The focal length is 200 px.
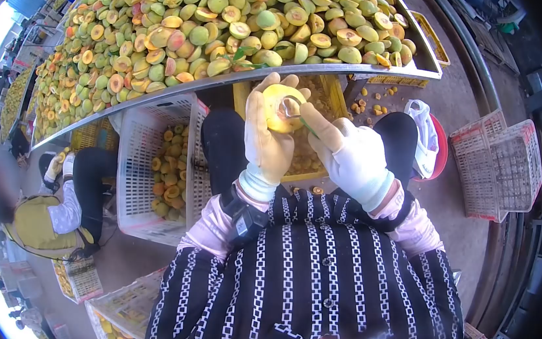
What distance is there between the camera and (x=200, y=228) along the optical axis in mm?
296

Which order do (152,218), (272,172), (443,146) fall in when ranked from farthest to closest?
(152,218) → (443,146) → (272,172)

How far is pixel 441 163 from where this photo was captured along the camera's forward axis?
55.9 cm

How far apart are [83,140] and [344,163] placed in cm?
145.6

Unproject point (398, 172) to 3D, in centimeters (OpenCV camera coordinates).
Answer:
(29.4, 0.9, 39.4)

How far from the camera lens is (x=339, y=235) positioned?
0.253m

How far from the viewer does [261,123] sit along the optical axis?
23.9 centimetres

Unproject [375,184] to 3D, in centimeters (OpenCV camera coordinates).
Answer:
(13.4, 2.0, 23.2)

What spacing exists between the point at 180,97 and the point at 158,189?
47.0 centimetres

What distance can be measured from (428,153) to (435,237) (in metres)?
0.397

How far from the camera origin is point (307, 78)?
2.744ft

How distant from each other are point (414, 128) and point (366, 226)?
302mm

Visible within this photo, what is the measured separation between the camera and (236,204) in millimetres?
284

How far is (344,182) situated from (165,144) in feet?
3.040

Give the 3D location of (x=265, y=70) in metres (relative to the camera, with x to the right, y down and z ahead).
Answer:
(-0.010, -0.237, 0.439)

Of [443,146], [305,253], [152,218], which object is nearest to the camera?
[305,253]

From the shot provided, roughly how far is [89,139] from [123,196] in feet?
2.499

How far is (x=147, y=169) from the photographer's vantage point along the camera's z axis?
0.843 metres

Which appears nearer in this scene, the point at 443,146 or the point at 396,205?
the point at 396,205

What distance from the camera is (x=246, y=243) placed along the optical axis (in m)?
0.264

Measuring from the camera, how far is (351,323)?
0.491ft

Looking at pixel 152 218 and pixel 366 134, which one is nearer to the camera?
pixel 366 134

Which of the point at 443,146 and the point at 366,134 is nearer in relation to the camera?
the point at 366,134
